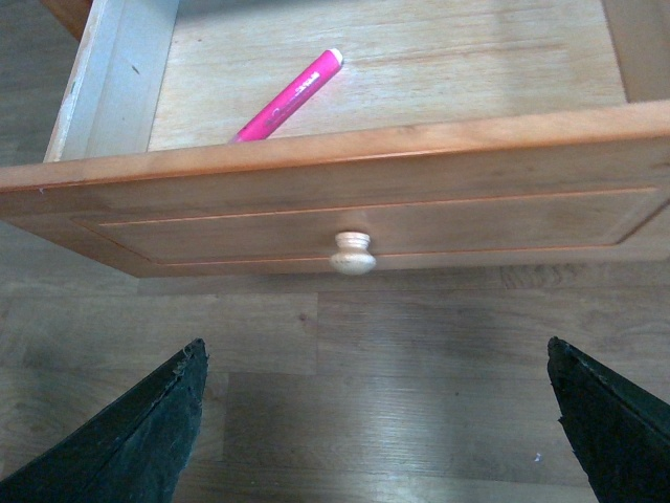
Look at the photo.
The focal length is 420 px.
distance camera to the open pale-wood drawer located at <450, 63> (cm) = 30
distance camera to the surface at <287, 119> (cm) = 31
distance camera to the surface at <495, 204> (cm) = 19
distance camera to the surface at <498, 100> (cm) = 28
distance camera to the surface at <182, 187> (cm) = 19
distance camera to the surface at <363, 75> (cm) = 31
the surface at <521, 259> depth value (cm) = 26
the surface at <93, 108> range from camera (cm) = 27
